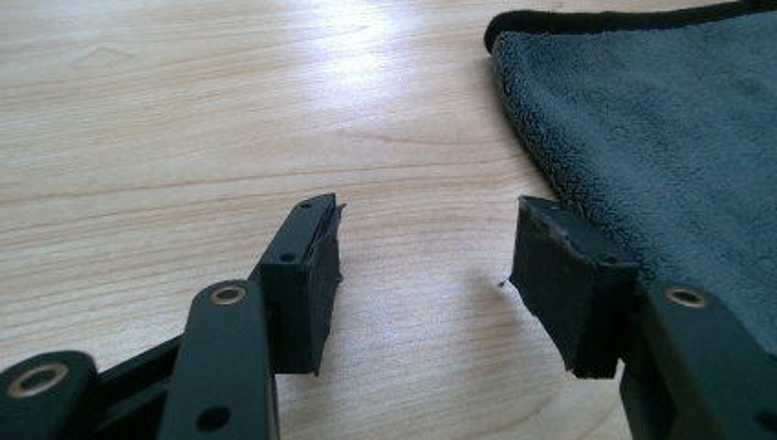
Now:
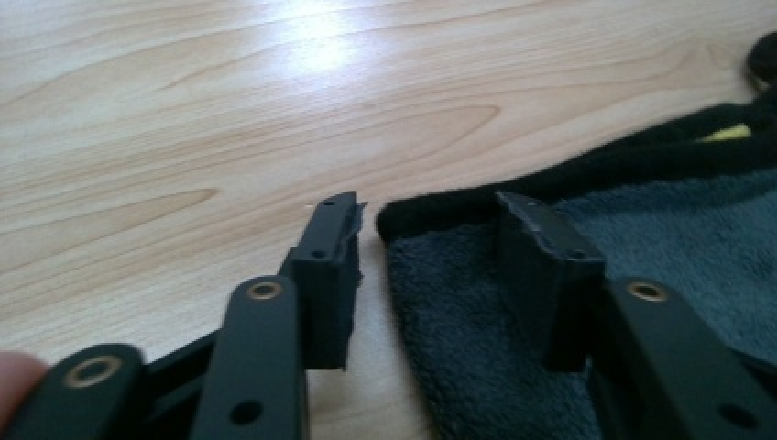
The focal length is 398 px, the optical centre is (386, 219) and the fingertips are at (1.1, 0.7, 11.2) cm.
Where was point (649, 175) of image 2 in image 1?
[671, 23]
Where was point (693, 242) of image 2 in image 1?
[703, 73]
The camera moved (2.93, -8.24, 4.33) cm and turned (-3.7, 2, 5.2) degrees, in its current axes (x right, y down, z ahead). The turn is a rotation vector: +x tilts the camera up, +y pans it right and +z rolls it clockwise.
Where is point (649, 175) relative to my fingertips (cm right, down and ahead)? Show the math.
In image 1: (671, 23)
Lens distortion: small
Corrected for the turn = (671, 23) rotated by (3.7, -2, -5.2) degrees = (640, -30)
Disparity in y = -30 − 175 = -205 px
Pixels from centre = -30 − 219 = -249 px
Depth = (focal length × move down − pixels from centre × move ahead) ÷ disparity = (398 × (-8.24) − (-249) × 4.33) ÷ (-205) = (-3279.52 − (-1078.17)) ÷ (-205) = -2201.35 ÷ (-205) = 10.7 cm
Right of the camera = (x − centre x) × depth ÷ focal length = (649 − 386) × 10.7 ÷ 398 = 7.1 cm
Down from the camera = (y − centre y) × depth ÷ focal length = (175 − 219) × 10.7 ÷ 398 = -1.2 cm
Offset = (right, down, depth) − fingertips = (7.1, -1.2, 10.7) − (1.1, 0.7, 11.2) = (6.0, -1.9, -0.5) cm
Is that point where the fingertips would close? no
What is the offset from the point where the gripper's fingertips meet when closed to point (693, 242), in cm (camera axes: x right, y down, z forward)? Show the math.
In image 1: (703, 73)
Lens distortion: small
Corrected for the turn = (703, 73) rotated by (3.7, -2, -5.2) degrees = (674, 20)
Disparity in y = 20 − 242 = -222 px
Pixels from centre = 20 − 219 = -199 px
Depth = (focal length × move down − pixels from centre × move ahead) ÷ disparity = (398 × (-8.24) − (-199) × 4.33) ÷ (-222) = (-3279.52 − (-861.67)) ÷ (-222) = -2417.85 ÷ (-222) = 10.9 cm
Right of the camera = (x − centre x) × depth ÷ focal length = (693 − 386) × 10.9 ÷ 398 = 8.4 cm
Down from the camera = (y − centre y) × depth ÷ focal length = (242 − 219) × 10.9 ÷ 398 = 0.6 cm
Offset = (right, down, depth) − fingertips = (8.4, 0.6, 10.9) − (1.1, 0.7, 11.2) = (7.3, -0.1, -0.3) cm
Is that point where the fingertips would close? no
